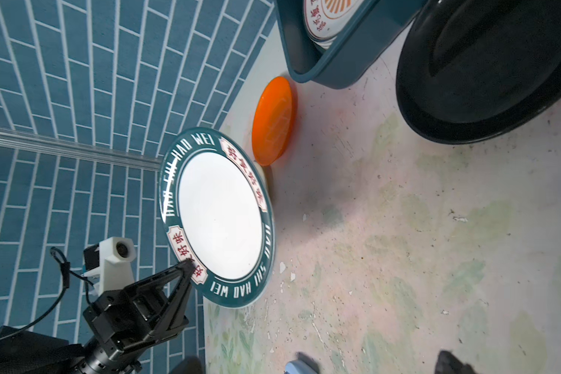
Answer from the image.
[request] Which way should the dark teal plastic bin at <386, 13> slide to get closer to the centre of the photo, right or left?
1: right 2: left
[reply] 2
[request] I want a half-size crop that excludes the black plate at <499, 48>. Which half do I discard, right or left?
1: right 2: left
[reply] 1
